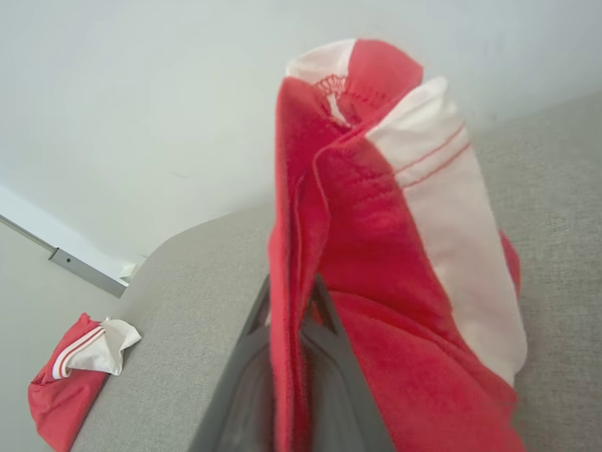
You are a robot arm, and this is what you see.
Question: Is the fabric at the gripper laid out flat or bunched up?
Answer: It is bunched up and folded.

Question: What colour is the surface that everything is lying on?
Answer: Grey

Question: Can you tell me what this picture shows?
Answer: A dark gripper is holding up a red and white piece of fabric over a grey surface, with another red and white piece lying at the left edge.

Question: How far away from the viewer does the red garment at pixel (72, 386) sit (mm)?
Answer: 410 millimeters

